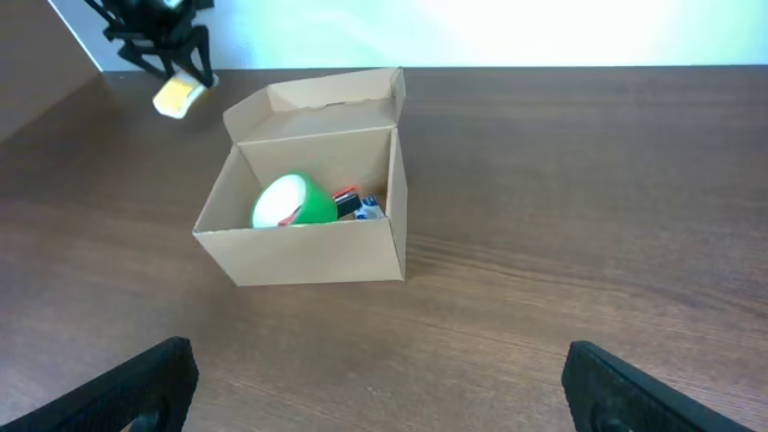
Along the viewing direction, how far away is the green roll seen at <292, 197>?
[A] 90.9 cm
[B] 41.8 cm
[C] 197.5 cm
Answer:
[B]
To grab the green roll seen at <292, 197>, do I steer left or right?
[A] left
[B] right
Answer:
[A]
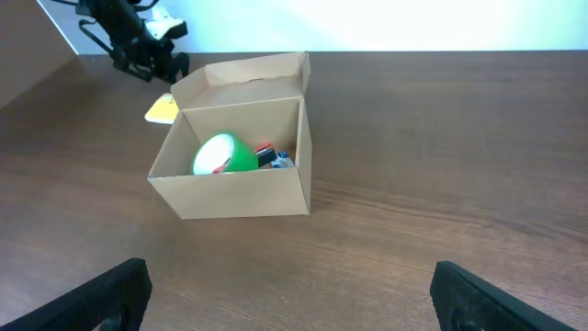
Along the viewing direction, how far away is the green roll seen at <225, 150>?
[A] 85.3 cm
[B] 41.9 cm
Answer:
[B]
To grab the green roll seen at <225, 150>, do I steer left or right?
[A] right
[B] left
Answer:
[B]
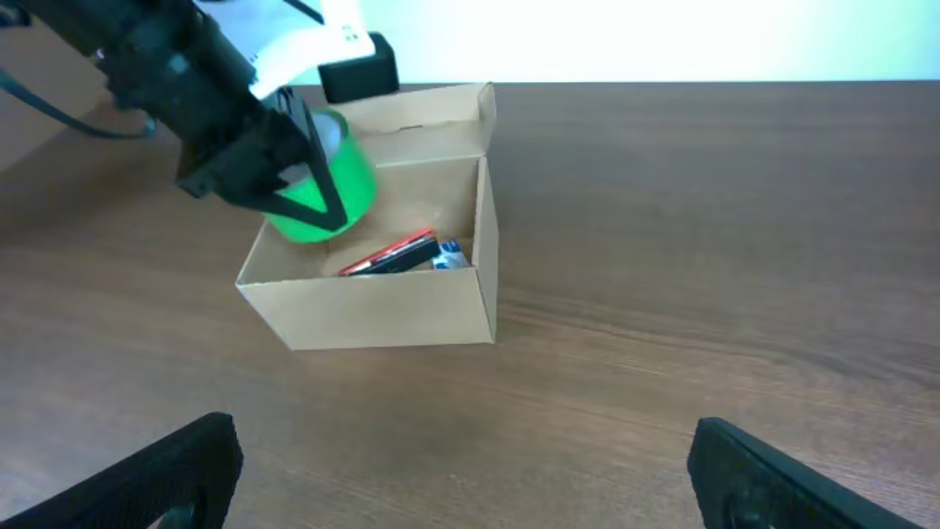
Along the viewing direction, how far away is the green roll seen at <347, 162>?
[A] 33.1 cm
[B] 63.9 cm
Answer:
[A]
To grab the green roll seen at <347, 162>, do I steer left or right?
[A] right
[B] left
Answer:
[B]
